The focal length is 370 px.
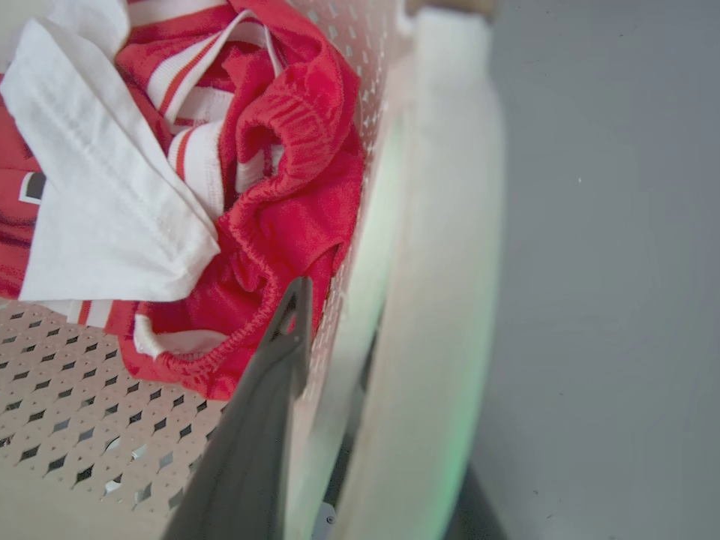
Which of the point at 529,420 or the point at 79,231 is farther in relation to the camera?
the point at 529,420

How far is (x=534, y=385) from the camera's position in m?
0.401

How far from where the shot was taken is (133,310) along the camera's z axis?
0.565 ft

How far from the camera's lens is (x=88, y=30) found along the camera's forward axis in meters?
0.172

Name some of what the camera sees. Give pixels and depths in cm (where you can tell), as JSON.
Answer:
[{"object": "white handle", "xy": [442, 226]}, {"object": "clothes", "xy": [111, 188], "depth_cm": 15.9}]

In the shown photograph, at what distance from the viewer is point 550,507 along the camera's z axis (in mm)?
417

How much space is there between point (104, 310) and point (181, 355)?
45 mm

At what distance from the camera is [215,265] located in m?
0.178

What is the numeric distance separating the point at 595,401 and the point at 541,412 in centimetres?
5.4

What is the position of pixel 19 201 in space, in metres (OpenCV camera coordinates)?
(-0.180, -0.037, 0.176)

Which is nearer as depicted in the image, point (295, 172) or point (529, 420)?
point (295, 172)

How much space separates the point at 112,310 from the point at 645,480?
1.738 ft

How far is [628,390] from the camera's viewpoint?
38.0cm

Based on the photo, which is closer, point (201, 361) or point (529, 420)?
point (201, 361)

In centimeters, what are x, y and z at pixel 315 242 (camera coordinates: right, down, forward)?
(-2.1, -1.3, 16.9)

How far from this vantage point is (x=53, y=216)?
0.162 m

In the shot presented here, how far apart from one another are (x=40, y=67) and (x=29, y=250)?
0.306ft

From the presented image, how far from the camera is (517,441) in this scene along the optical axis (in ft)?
1.336
